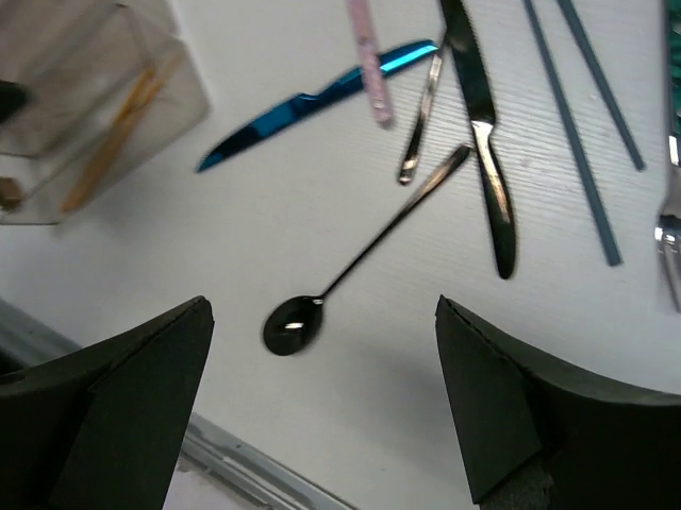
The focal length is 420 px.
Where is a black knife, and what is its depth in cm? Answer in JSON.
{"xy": [469, 66], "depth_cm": 27.4}
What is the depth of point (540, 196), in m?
0.266
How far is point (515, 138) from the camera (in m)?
0.269
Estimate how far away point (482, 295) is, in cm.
28.2
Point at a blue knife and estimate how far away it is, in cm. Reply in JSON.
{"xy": [398, 58], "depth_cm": 29.0}
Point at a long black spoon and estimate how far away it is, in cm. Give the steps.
Position in the image: (292, 326)
Opposite edges: (269, 349), (470, 148)
Span in pixels = sqrt((470 - 269)**2 + (349 - 148)**2) = 284 px
Physical span ~ 20.6 cm
Distance from the camera = focal length * physical span / span in pixels = 420 * 20.6 / 284 = 30.5 cm
